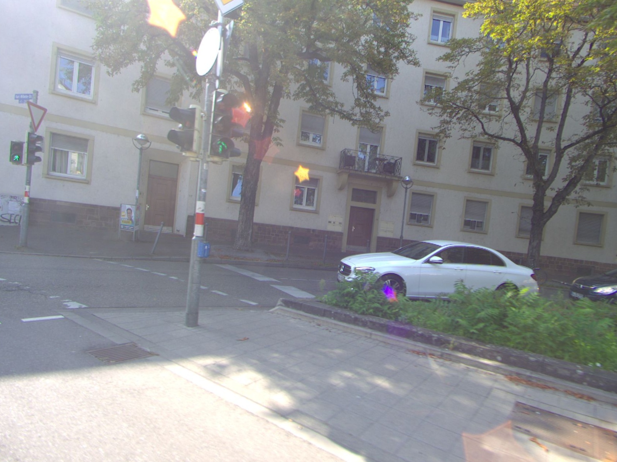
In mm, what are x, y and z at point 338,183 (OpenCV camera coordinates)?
(1508, -2269, 19074)

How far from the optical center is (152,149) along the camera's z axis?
645 inches

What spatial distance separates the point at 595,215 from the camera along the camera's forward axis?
19.3 meters

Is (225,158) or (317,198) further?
(317,198)

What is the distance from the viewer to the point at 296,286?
8.99 m

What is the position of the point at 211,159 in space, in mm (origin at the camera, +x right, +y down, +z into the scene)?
(-1271, -905, 5148)

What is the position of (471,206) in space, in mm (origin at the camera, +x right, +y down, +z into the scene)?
(8709, -1244, 19973)

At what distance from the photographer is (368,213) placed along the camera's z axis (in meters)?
19.7

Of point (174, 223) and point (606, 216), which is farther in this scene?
point (606, 216)

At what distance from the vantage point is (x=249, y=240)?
47.8ft

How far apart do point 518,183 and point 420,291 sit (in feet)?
49.2

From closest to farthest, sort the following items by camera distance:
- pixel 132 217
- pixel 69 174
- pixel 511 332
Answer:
pixel 511 332, pixel 132 217, pixel 69 174

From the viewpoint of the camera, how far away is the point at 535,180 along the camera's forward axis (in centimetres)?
1651

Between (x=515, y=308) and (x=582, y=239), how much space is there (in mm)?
18681

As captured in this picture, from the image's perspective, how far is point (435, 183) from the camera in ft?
64.8

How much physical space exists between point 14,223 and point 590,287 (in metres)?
18.4

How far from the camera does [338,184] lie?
62.6ft

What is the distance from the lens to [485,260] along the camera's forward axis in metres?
9.19

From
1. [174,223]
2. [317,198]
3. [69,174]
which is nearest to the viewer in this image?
[69,174]

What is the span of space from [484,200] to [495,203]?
0.62m

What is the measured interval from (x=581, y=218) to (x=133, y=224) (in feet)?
70.2

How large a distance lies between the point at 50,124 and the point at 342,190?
12.2m

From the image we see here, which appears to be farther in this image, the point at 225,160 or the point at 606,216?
the point at 606,216
